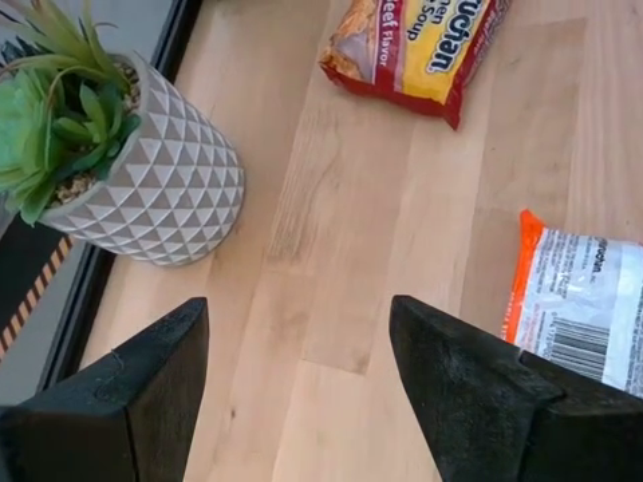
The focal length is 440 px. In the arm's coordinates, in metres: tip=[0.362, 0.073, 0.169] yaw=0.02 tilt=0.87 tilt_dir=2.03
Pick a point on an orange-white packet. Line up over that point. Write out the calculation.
Orange-white packet: at (598, 312)
Going straight down, the gripper lands at: (416, 385)
Error right in the picture: about 0.090 m
Error up in the picture: about 0.024 m
Picture right, in the arm's axes = (cos(yaw), sin(yaw)) = (cos(0.02), sin(0.02)) = (1.000, 0.020)
Picture up, in the arm's axes = (-sin(yaw), cos(yaw)) = (-0.020, 1.000)
Move = error right * picture right + error up * picture up = 0.090 * (1.000, 0.020) + 0.024 * (-0.020, 1.000) = (0.090, 0.026) m
New position = tip + move = (0.362, 0.073) + (0.090, 0.026) = (0.452, 0.099) m
Length of the move = sqrt(0.090^2 + 0.026^2) = 0.094 m
Lined up before the move (within 0.02 m)? 0.094 >= 0.02, so no
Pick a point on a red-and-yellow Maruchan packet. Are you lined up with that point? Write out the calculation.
Red-and-yellow Maruchan packet: at (403, 54)
Going straight down, the gripper lands at: (416, 385)
Error right in the picture: about 0.028 m, ignoring height (the point only appears left of the landing spot because of the viewpoint)
Error up in the picture: about 0.201 m
Picture right, in the arm's axes = (cos(yaw), sin(yaw)) = (cos(0.02), sin(0.02)) = (1.000, 0.020)
Picture up, in the arm's axes = (-sin(yaw), cos(yaw)) = (-0.020, 1.000)
Move = error right * picture right + error up * picture up = 0.028 * (1.000, 0.020) + 0.201 * (-0.020, 1.000) = (0.024, 0.202) m
New position = tip + move = (0.362, 0.073) + (0.024, 0.202) = (0.386, 0.275) m
Length of the move = sqrt(0.024^2 + 0.202^2) = 0.203 m
Lined up (within 0.02 m)? 0.203 >= 0.02, so no
